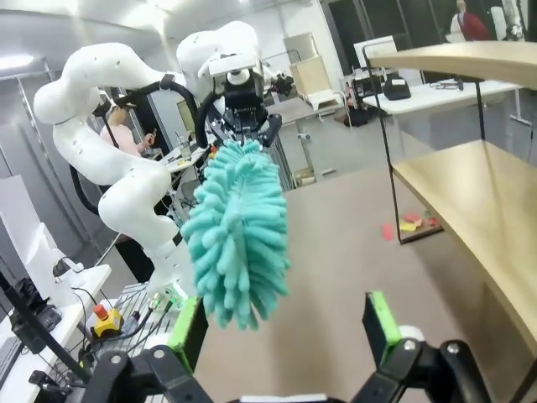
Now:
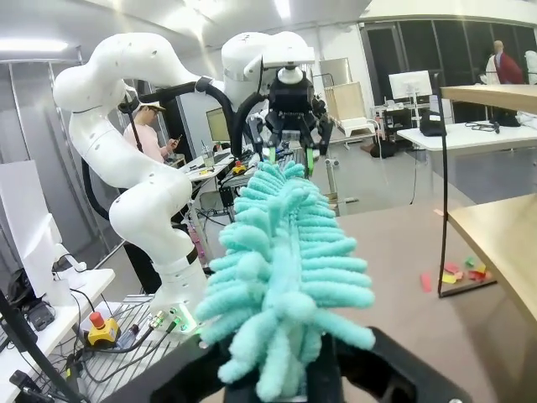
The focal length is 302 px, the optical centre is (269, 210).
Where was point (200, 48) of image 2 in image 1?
[162, 42]
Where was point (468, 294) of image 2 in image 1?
[428, 238]
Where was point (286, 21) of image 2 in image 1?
[244, 4]
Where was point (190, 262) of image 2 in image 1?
[177, 244]
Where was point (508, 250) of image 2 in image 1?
[444, 191]
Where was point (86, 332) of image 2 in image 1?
[92, 328]
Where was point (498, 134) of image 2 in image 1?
[462, 91]
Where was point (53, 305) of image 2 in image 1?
[58, 306]
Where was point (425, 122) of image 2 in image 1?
[389, 87]
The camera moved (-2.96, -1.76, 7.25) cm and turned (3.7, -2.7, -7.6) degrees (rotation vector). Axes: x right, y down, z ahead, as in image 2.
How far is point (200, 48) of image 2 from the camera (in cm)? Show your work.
In image 1: (162, 42)
Lens distortion: too large to triangulate
Depth ≈ 475.3 cm
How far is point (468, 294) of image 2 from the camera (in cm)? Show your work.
In image 1: (428, 238)
Lens distortion: too large to triangulate
Depth ≈ 43.5 cm
